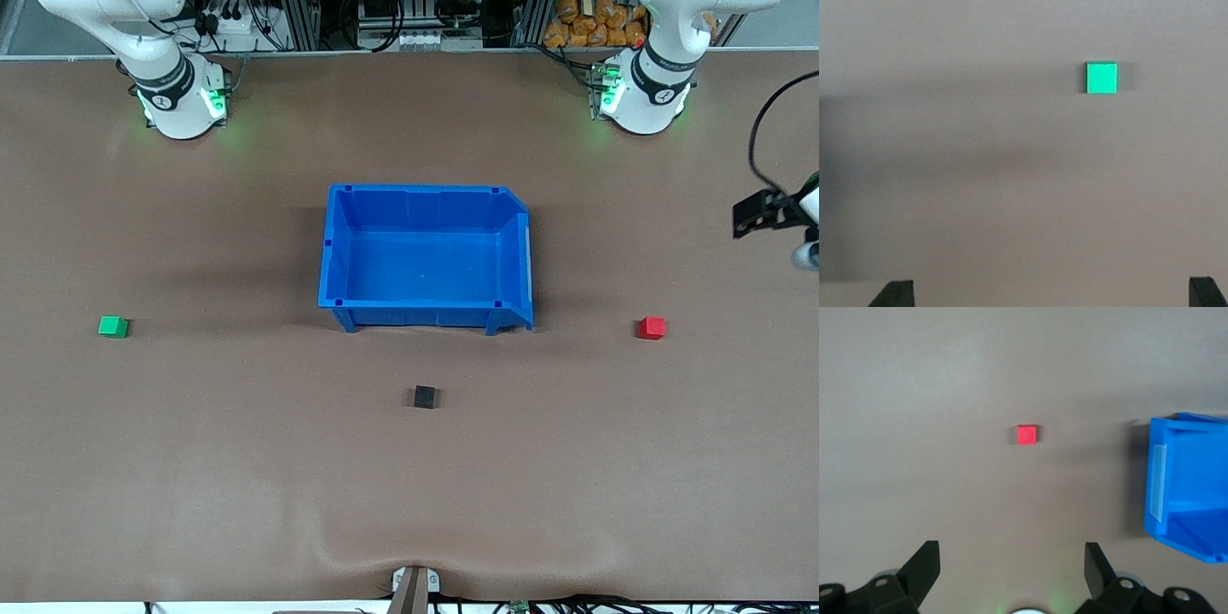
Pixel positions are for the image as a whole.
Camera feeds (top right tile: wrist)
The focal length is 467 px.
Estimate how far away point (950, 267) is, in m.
0.664
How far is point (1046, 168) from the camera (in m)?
0.627
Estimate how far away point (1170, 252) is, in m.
0.659
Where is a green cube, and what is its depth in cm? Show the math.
Pixel: (1101, 77)
Edges: (1102, 61), (1102, 93)
Apparent size = 93 - 61 = 32 px
Actual size ≈ 3.8 cm
Distance from the camera = focal length * actual size / apparent size = 467 * 3.8 / 32 = 55.5 cm
